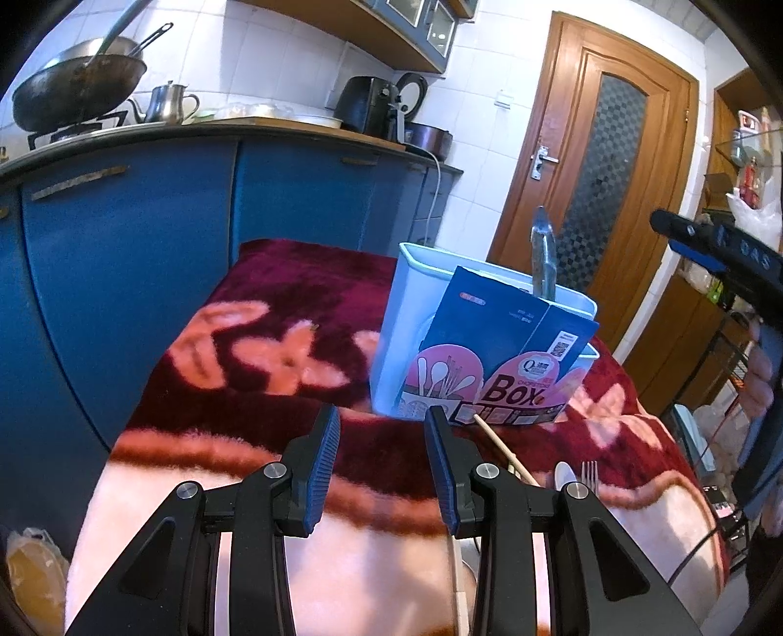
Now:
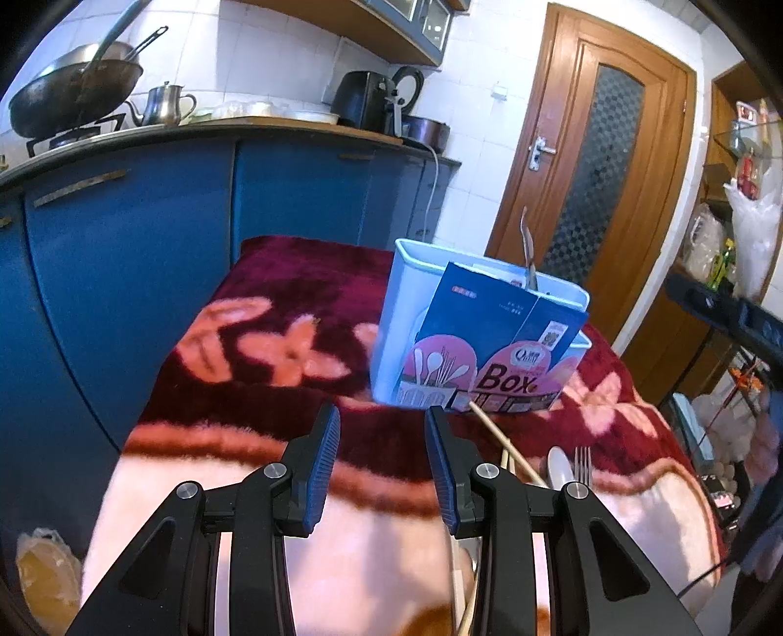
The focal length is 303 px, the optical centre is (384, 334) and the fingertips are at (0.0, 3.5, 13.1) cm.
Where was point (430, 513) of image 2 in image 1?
[433, 532]
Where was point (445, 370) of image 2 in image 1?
[450, 381]
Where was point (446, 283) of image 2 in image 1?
[453, 288]
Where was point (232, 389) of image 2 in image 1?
[225, 396]
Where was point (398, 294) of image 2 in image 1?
[402, 300]
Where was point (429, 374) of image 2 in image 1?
[433, 385]
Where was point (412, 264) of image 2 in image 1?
[418, 268]
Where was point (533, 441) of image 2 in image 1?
[538, 455]
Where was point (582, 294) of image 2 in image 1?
[589, 303]
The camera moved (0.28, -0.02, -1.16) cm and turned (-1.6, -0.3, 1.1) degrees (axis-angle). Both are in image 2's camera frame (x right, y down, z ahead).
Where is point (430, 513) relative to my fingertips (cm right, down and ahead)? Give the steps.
In image 1: (433, 532)
Lens distortion: too large to triangulate
Depth ≈ 15.9 cm
Right of the camera ≈ 2.8 cm
Down from the camera ≈ 10.8 cm
From the fingertips = (right, down, depth) − fingertips = (2.8, 10.8, 15.9) − (0.0, 3.5, 13.1) = (2.8, 7.3, 2.8) cm
Between the fingers? no
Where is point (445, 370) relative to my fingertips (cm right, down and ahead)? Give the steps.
In image 1: (450, 381)
Lens distortion: small
With the camera's turn undone = (450, 381) rotated by (1.6, 0.3, -1.1) degrees = (452, 371)
Disparity in x = 452 − 445 = 7 px, too small to triangulate
Depth ≈ 21.1 cm
Right of the camera = (x − centre x) × depth / focal length = (445 − 384) × 21.1 / 303 = 4.2 cm
Down from the camera = (y − centre y) × depth / focal length = (370 − 334) × 21.1 / 303 = 2.5 cm
From the fingertips = (right, down, depth) − fingertips = (4.2, 2.5, 21.1) − (0.0, 3.5, 13.1) = (4.2, -1.0, 8.0) cm
Between the fingers? no
